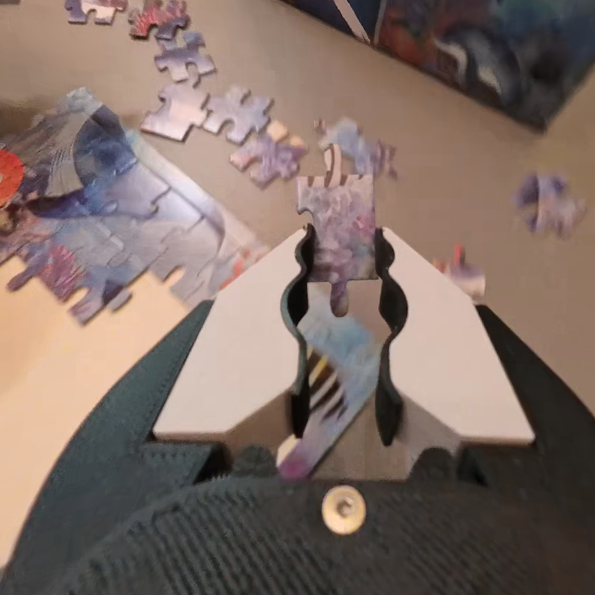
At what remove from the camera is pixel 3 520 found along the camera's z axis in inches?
8.21

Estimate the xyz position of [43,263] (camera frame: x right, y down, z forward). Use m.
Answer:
(-0.151, -0.023, 0.243)

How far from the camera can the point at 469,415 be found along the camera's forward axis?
6.5cm

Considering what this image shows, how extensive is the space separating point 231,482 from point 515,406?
5.2cm

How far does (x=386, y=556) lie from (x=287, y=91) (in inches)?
11.40

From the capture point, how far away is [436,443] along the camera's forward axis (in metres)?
0.066

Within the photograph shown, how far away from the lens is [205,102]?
0.267 m

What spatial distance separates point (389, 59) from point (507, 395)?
29.2 centimetres

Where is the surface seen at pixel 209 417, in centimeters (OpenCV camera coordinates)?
(-1.5, 2.1, 7.1)

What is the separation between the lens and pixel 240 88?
26.7 cm

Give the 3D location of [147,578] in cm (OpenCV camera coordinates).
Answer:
(-1.7, 3.4, 5.0)

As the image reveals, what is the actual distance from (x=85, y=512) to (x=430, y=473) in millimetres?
52

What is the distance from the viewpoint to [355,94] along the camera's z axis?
0.257 meters

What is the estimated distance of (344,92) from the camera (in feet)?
0.849

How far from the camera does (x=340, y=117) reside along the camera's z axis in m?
0.253

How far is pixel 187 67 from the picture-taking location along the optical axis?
0.911ft

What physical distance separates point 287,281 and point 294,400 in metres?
0.038

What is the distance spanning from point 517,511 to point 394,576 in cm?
1.9
